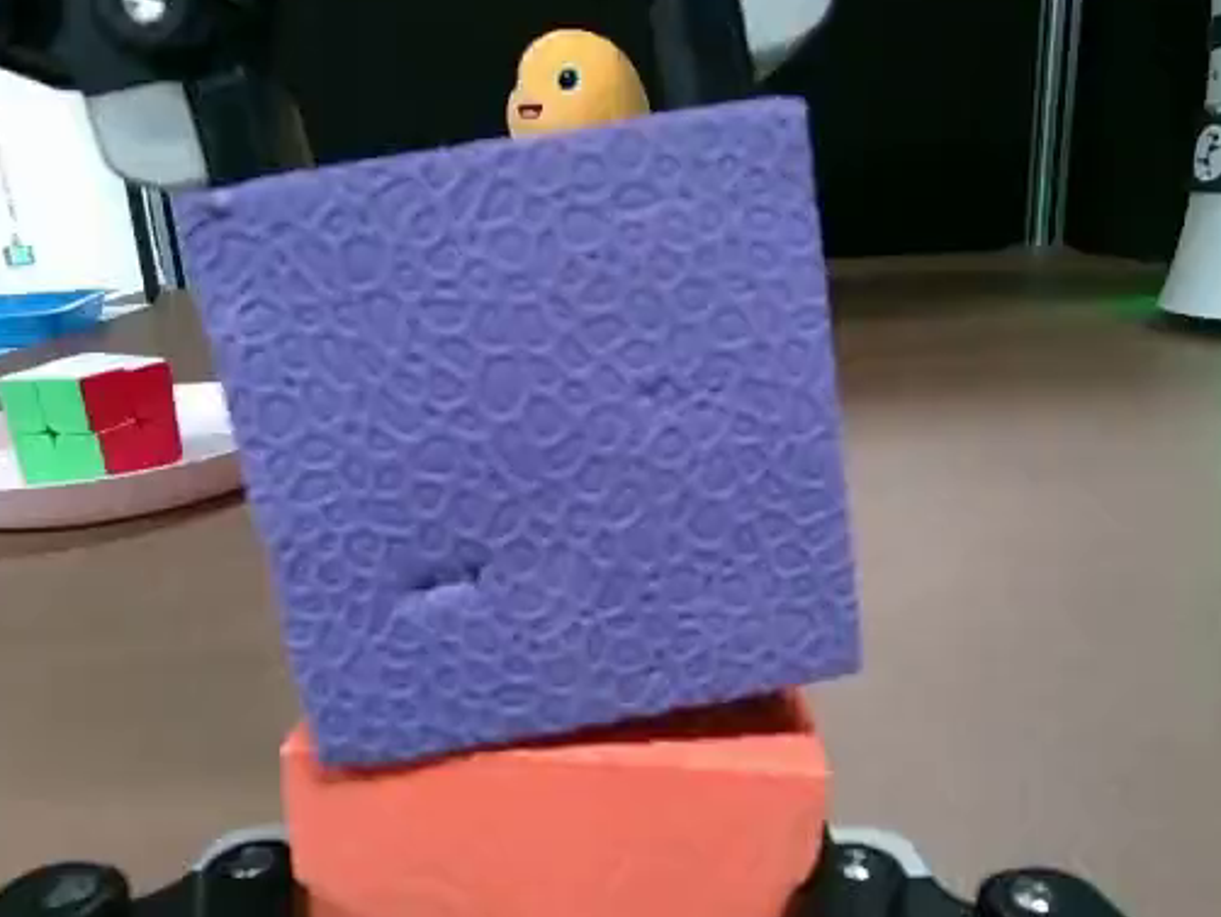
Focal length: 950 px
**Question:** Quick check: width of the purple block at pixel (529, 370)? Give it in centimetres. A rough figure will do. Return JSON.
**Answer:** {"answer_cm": 5}

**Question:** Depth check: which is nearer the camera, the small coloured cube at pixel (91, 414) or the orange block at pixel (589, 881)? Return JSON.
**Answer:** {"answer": "orange block"}

